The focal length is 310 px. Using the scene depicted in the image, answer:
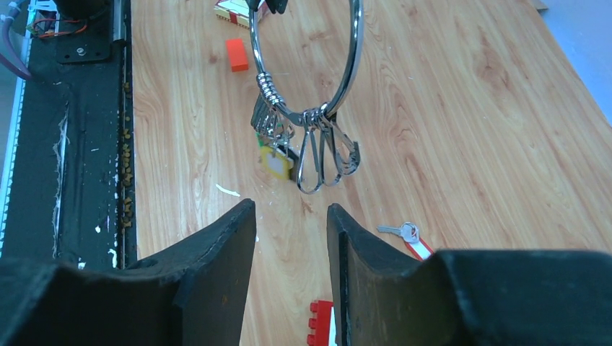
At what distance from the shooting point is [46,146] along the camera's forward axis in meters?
0.386

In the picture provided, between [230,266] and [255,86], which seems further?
[255,86]

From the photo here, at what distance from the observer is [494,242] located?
0.394 metres

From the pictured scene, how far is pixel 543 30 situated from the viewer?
0.547 m

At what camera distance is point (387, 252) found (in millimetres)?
84

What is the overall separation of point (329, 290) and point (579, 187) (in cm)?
38.8

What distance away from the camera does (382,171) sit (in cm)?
41.8

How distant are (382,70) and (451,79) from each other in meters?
0.111

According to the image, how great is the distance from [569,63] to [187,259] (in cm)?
68.7

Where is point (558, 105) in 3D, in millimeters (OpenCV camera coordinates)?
(407, -104, 487)

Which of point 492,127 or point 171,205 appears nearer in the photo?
point 171,205

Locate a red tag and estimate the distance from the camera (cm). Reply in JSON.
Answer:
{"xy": [420, 249], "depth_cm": 37.9}

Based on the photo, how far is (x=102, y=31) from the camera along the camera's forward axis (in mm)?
455

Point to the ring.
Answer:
[353,58]

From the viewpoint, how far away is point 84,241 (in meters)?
0.351

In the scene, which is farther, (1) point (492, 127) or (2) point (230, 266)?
(1) point (492, 127)

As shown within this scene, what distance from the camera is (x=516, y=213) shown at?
412mm

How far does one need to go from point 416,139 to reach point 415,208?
103 mm

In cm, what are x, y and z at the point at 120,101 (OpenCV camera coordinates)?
(-25.1, -9.5, 42.2)
